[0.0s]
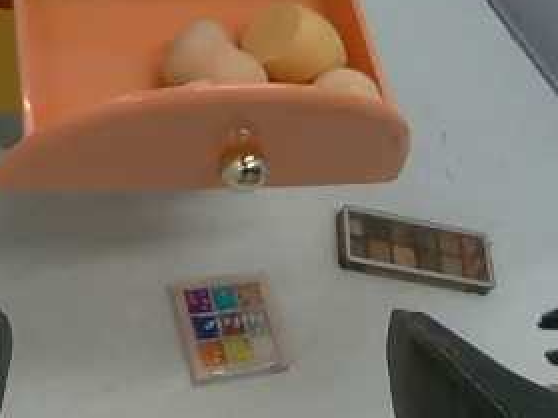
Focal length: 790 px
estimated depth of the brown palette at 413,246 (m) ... 0.624
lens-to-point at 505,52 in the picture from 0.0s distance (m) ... 0.818
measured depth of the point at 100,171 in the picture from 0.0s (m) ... 0.347
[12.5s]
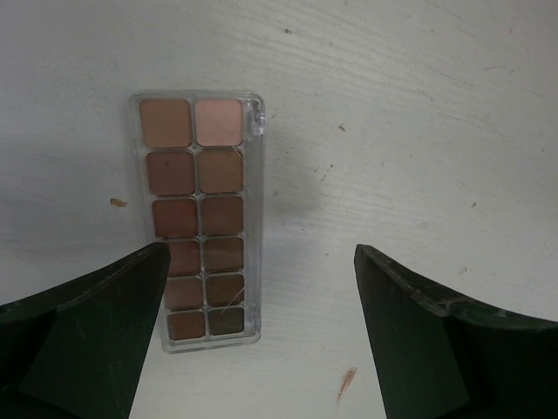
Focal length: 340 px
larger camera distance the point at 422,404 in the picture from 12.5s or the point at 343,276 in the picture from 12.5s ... point at 343,276 in the picture from 12.5s
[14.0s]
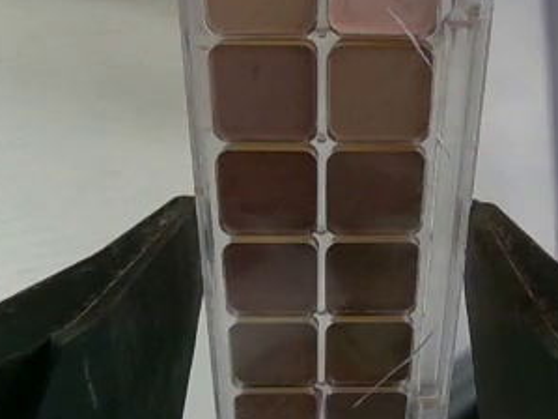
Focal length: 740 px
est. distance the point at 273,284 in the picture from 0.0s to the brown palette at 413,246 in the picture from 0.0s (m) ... 0.126
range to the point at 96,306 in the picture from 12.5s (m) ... 0.091
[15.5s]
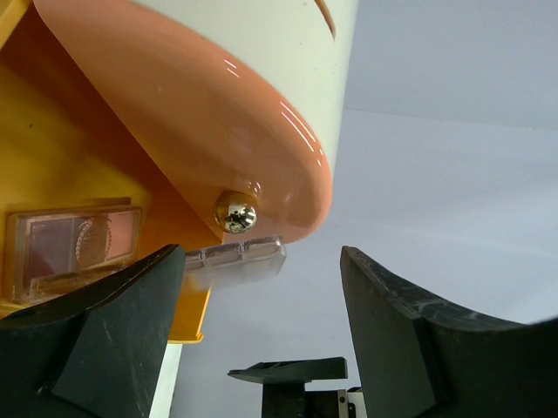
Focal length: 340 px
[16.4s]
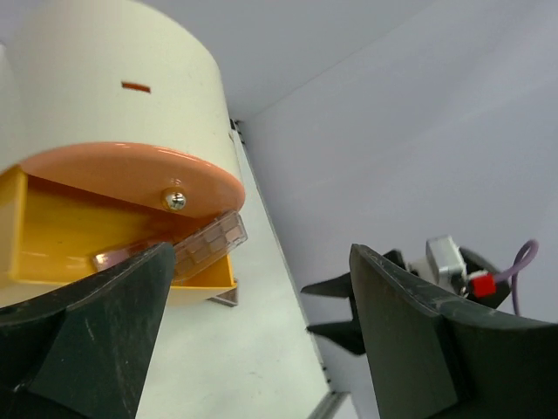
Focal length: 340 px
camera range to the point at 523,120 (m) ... 0.635
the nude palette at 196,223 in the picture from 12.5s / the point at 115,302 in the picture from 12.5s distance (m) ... 0.063
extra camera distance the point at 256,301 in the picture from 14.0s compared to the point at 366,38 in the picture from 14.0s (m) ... 0.027
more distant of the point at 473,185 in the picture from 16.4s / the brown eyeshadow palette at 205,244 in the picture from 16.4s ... point at 473,185 in the picture from 16.4s
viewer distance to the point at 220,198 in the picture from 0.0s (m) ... 0.591
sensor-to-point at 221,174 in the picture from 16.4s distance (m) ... 0.308
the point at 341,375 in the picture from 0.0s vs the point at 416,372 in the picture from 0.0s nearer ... point at 416,372 in the picture from 0.0s
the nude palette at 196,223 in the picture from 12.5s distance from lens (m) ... 0.159
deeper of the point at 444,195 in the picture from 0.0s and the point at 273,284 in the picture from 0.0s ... point at 444,195 in the picture from 0.0s
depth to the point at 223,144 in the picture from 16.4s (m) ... 0.327
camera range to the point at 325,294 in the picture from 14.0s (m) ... 0.150
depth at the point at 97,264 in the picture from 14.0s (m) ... 0.110
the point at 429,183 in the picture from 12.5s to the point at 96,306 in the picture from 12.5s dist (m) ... 0.162
